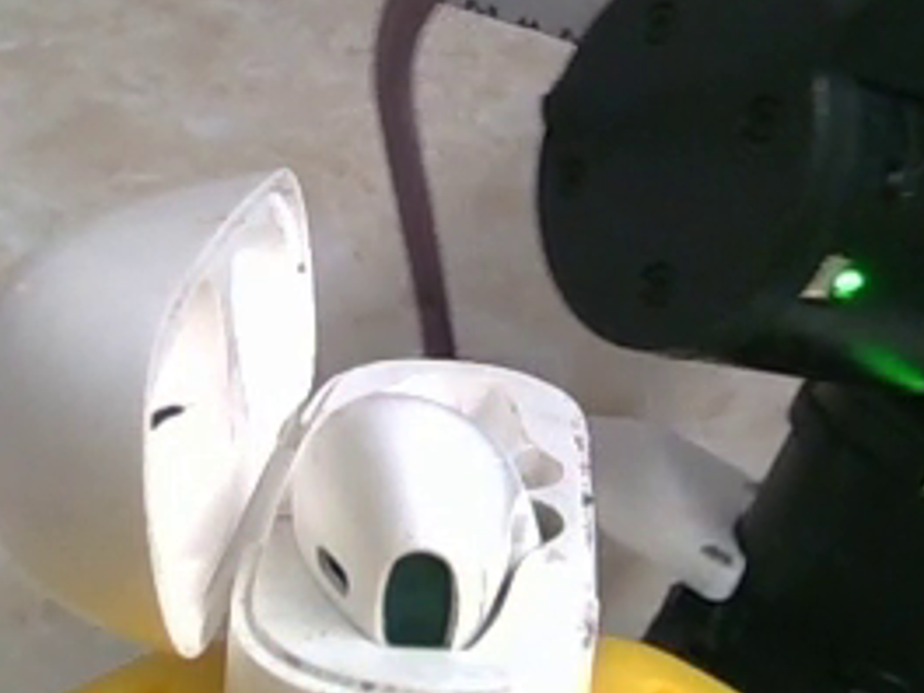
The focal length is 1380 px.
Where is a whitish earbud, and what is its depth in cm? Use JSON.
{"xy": [414, 509], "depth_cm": 7.3}
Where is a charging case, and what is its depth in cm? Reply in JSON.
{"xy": [141, 404], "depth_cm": 6.9}
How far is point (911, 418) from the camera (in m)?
0.23
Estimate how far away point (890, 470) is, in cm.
23.6
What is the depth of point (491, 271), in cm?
52.9
